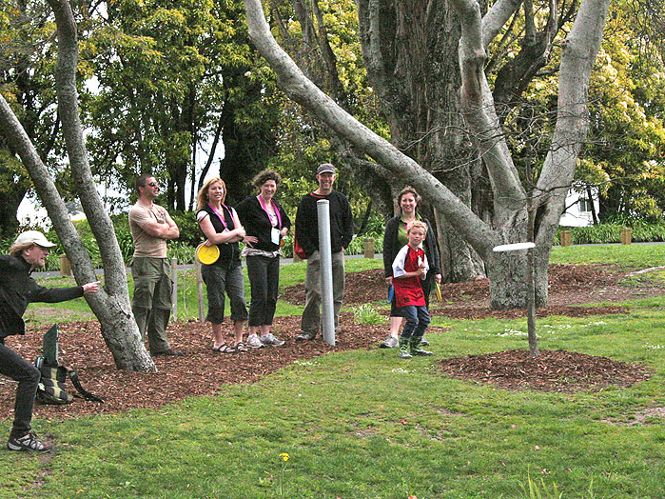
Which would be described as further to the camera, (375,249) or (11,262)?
(375,249)

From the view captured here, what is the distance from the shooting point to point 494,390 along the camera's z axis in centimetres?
691

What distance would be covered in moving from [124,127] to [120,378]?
72.6ft

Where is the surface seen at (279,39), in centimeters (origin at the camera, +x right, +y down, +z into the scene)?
(-136, -537, 2160)

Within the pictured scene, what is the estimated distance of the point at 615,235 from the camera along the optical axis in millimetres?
29236

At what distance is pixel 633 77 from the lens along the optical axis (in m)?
30.3

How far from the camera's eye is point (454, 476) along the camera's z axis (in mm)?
4966

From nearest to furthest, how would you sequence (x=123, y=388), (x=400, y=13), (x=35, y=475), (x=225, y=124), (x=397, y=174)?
1. (x=35, y=475)
2. (x=123, y=388)
3. (x=397, y=174)
4. (x=400, y=13)
5. (x=225, y=124)

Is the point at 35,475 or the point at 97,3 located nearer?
the point at 35,475

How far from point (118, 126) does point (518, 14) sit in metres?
14.6

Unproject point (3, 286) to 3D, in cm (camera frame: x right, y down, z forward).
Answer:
(-212, 24, 539)

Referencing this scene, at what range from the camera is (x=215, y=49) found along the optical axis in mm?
27969

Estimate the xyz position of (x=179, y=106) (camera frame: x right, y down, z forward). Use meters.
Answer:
(-5.44, -5.09, 29.90)

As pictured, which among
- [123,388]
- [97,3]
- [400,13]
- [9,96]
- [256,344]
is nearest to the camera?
[123,388]

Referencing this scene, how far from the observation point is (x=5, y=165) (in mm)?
25201

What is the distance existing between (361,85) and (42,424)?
21.9 m

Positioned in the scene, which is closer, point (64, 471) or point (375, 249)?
point (64, 471)

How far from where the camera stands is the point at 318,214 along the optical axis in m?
9.24

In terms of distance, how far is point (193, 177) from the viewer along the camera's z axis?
31.7 meters

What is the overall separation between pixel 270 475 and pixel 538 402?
8.07 feet

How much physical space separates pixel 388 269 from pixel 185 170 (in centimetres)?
2308

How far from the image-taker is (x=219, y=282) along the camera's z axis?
8636 mm

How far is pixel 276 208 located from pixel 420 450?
14.1 ft
